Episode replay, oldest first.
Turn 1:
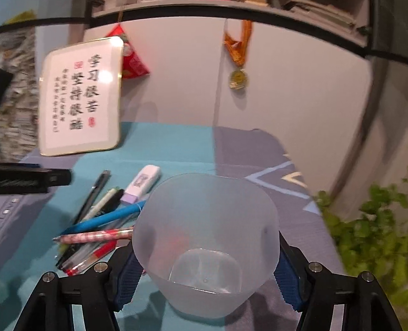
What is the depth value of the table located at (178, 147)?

37.6 cm

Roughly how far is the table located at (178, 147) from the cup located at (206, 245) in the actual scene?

26.0 cm

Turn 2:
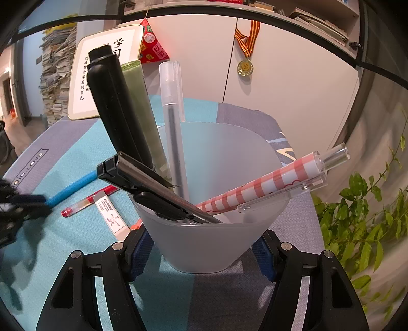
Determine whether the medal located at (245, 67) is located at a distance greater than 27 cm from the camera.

yes

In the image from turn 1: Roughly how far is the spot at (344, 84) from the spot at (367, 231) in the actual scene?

48.6 cm

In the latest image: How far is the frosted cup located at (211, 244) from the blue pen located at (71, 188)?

18.5 cm

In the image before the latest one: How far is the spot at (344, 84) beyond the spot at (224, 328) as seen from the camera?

37.8 cm

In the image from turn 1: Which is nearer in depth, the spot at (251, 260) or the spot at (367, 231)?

the spot at (251, 260)

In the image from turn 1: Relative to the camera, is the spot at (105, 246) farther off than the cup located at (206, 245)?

yes

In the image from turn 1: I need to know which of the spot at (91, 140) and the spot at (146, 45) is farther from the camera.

the spot at (146, 45)

